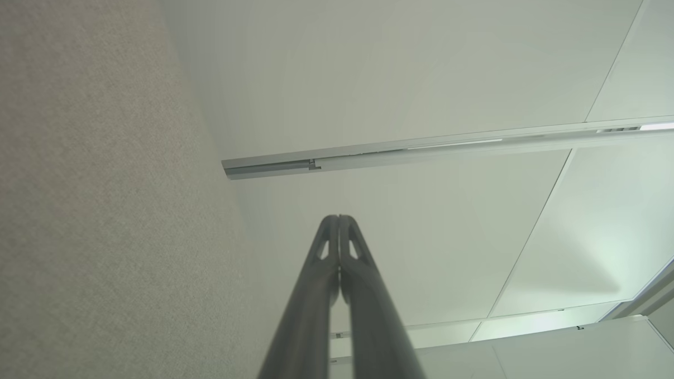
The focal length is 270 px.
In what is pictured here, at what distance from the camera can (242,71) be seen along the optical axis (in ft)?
1.989

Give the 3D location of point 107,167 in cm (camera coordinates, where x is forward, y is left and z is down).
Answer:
(18.9, 15.7, -1.5)

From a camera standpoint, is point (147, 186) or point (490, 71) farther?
point (490, 71)

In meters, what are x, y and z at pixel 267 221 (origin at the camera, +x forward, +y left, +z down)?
(0.878, 0.220, 0.103)

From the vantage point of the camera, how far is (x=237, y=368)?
13.61 inches

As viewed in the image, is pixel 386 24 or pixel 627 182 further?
pixel 627 182

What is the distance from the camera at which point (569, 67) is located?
0.624 metres

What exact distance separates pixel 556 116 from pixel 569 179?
0.738ft

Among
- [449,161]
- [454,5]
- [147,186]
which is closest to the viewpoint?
[147,186]

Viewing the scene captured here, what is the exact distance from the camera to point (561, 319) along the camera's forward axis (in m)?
1.257

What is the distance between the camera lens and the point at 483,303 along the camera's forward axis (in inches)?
46.55

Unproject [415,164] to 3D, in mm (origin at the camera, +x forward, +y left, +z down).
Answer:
(779, -221, -69)

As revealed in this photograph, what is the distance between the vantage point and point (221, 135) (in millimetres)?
692

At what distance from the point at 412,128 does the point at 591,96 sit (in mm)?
449

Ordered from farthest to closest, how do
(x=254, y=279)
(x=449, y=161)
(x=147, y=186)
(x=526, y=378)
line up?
(x=526, y=378), (x=449, y=161), (x=254, y=279), (x=147, y=186)

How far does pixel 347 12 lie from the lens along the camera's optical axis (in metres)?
0.558

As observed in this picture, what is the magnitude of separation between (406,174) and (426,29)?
1.197 ft

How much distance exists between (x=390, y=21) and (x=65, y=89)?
566 millimetres

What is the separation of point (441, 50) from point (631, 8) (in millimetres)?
409

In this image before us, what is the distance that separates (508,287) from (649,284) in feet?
2.413

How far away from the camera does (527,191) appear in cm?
82.5

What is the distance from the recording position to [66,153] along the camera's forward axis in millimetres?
159

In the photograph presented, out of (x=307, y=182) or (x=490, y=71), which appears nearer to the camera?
(x=490, y=71)
